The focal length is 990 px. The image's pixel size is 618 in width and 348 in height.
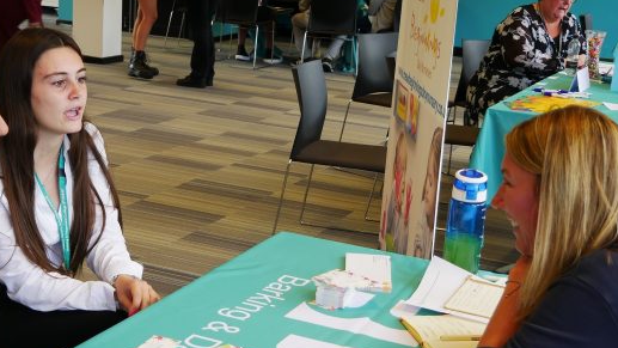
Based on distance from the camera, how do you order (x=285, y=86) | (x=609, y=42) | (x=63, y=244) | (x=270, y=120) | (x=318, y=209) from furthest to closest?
(x=609, y=42), (x=285, y=86), (x=270, y=120), (x=318, y=209), (x=63, y=244)

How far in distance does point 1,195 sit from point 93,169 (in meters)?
0.30

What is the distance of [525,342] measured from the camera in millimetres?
1511

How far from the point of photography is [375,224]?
5.05 meters

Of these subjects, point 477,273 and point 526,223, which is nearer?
point 526,223

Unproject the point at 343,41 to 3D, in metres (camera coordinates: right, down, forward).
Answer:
(0.36, -1.39, 10.47)

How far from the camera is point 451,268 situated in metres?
2.25

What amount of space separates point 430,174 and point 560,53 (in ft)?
9.35

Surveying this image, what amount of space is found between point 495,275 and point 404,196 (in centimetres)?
124

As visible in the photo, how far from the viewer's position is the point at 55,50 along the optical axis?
2455 mm

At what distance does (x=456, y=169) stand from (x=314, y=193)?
1126mm

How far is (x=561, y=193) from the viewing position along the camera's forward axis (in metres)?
1.56

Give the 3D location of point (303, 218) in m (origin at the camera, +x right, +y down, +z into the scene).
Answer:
(-0.03, 0.23, 5.03)

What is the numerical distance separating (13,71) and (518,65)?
11.8 feet

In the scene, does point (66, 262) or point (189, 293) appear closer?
point (189, 293)

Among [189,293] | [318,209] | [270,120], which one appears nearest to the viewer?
[189,293]

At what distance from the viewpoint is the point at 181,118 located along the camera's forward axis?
7.23 meters

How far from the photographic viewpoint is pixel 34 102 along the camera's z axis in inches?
95.0

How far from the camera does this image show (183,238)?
453cm

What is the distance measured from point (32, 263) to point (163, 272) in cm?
167

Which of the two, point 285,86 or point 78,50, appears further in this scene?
point 285,86

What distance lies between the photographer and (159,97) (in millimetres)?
7978

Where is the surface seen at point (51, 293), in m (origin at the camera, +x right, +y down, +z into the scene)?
(-0.63, 0.29, 2.40)
